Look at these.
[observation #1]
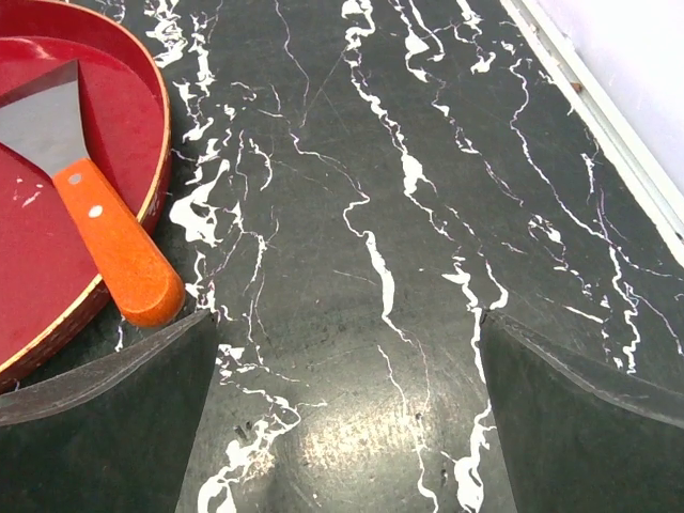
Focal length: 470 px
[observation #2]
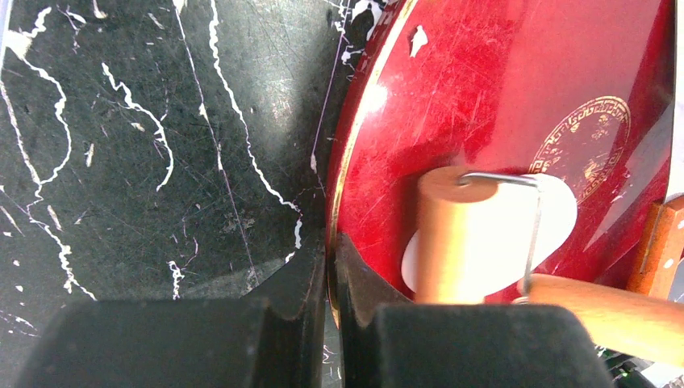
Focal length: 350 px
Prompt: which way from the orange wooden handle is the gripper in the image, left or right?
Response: left

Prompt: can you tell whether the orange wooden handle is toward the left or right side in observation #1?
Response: left

